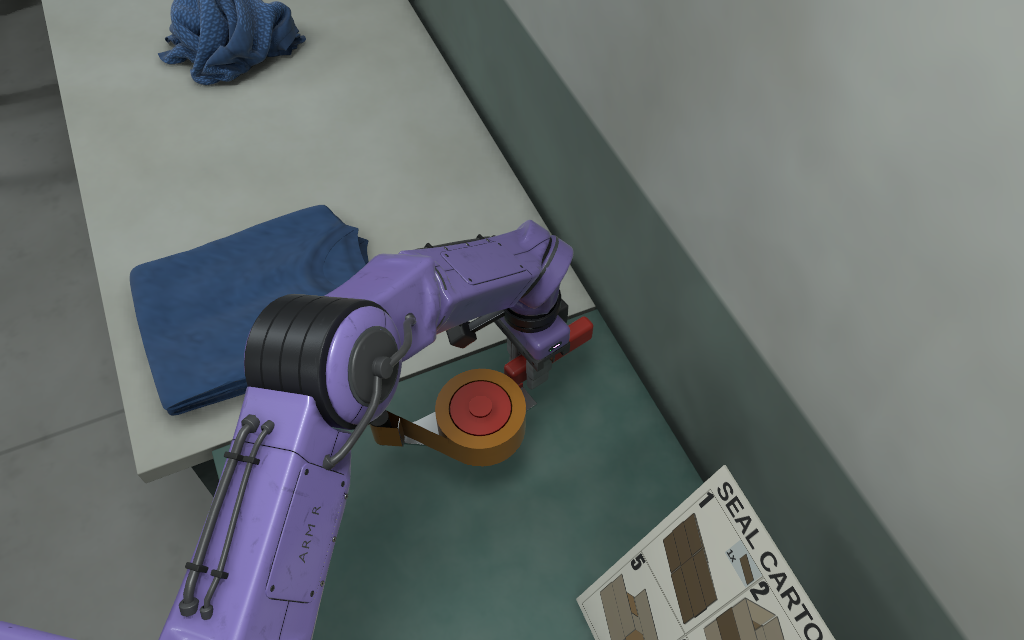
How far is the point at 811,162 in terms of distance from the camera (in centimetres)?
70.6

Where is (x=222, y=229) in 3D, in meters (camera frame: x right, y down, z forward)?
(-0.480, -0.150, 1.391)

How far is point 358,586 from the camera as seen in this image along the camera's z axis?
3.462 ft

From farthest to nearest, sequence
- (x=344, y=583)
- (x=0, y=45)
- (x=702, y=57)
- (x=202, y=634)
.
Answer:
(x=0, y=45)
(x=344, y=583)
(x=702, y=57)
(x=202, y=634)

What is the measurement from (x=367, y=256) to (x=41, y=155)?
1.81 metres

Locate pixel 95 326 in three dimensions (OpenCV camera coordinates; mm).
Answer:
(-1115, 17, 2248)

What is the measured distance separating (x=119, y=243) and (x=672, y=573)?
3.345 ft

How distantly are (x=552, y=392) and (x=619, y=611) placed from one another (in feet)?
1.11

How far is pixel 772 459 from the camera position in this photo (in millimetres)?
951

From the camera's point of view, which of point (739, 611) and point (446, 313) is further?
point (739, 611)

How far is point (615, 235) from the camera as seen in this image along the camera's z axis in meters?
1.16

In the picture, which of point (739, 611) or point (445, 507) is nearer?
point (739, 611)

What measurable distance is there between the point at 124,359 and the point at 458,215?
0.56 m

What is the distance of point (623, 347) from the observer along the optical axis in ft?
4.20

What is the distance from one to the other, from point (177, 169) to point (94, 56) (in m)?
0.39

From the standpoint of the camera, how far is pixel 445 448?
3.280ft

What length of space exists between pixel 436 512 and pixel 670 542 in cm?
33.4

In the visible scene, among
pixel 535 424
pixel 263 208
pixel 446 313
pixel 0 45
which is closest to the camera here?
pixel 446 313

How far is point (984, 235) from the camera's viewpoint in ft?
1.84

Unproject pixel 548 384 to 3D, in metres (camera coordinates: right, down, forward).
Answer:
(0.053, 0.094, 1.223)

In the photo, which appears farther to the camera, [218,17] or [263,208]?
[218,17]

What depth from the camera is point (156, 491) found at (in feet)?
6.50

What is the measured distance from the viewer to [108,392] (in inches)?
83.97
